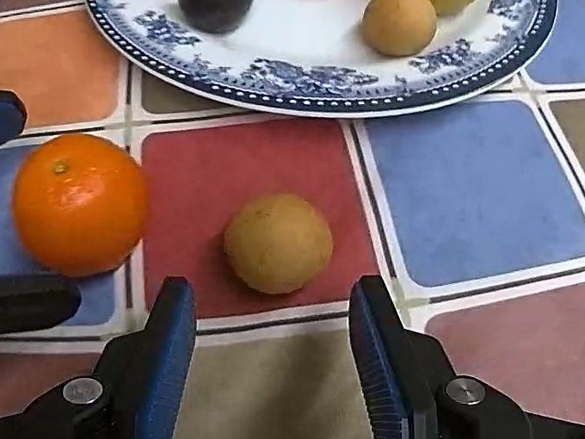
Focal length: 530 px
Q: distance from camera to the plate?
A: The depth is 0.19 metres.
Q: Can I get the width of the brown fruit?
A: About 0.03 metres, judging by the image.
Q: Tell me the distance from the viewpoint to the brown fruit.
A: 0.13 metres from the camera.
